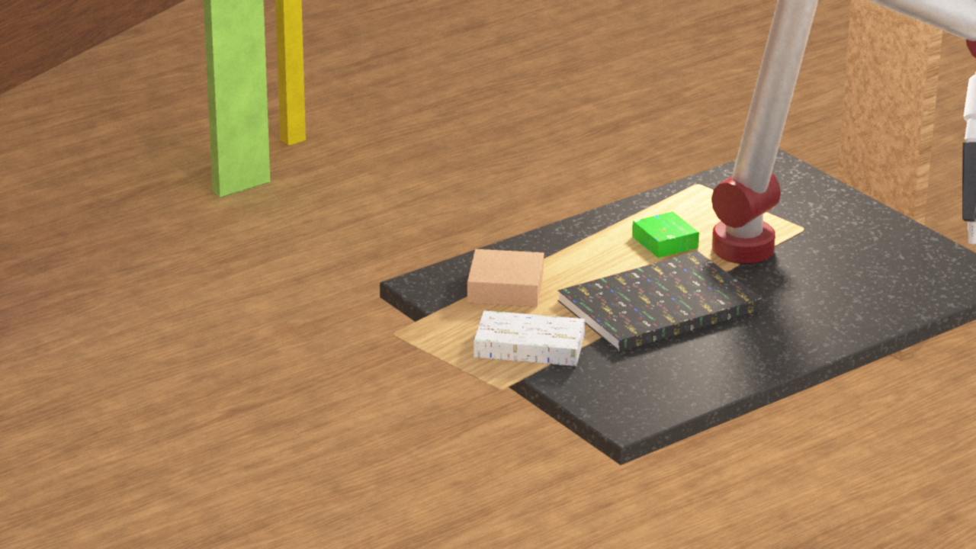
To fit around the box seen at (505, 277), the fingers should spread 0.10 m.
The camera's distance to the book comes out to 3.83 m.
